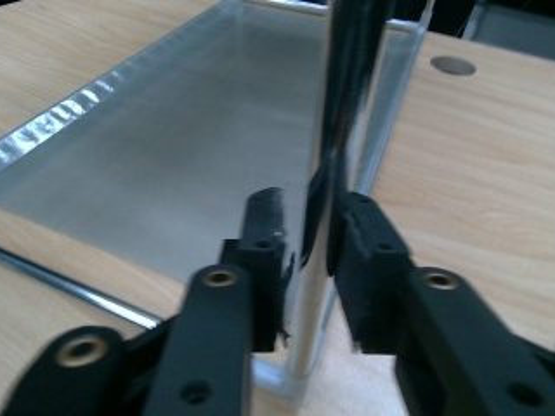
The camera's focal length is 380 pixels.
1. What distance is the spot at pixel x=155, y=319 from the camera at? Measure in centimetres. Roughly is fine. Digits only.
19
2. Looking at this photo, what's the depth of the spot at pixel x=489, y=335? Measure in centimetres. Roughly is fine. Digits only.
6
3. Report the depth value at the spot at pixel x=165, y=169. Measure in centimetres. Roughly is fine. Digits only.
27
4. Which one is closer to the lens, the spot at pixel x=470, y=59 or the spot at pixel x=217, y=118, in this image?
spot at pixel x=217, y=118
